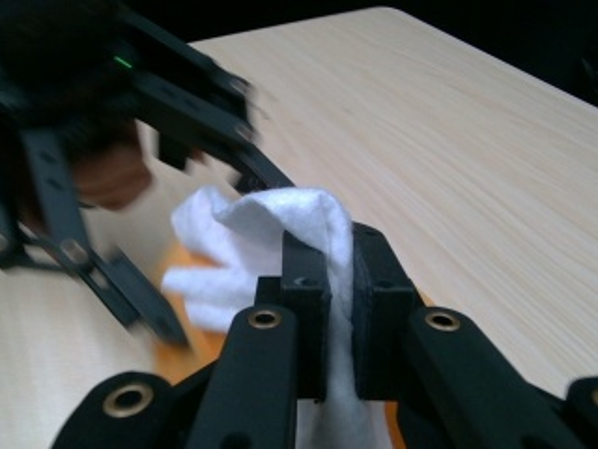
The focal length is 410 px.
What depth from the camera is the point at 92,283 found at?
12.6cm

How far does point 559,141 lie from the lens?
1.326ft

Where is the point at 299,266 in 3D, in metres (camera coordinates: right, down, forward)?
(0.000, 0.008, 0.081)

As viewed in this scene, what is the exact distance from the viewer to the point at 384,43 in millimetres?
544

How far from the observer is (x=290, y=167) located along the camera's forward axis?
0.349m

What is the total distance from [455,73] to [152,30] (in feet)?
1.397

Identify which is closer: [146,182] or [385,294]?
[385,294]

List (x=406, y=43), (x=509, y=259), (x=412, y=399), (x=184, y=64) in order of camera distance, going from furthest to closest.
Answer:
(x=406, y=43) → (x=509, y=259) → (x=184, y=64) → (x=412, y=399)

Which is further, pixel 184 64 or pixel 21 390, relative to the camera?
pixel 21 390

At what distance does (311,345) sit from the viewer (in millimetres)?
75

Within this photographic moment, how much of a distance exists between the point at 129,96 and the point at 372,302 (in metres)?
0.130

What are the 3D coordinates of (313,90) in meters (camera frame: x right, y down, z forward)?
(0.015, -0.146, 0.444)

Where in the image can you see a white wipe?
(268, 234)

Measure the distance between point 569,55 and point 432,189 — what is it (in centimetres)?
150.7

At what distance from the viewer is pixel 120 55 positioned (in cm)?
15.4

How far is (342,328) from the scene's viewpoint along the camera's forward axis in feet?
0.281

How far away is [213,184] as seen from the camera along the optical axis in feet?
1.080

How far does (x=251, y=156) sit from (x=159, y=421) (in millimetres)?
122
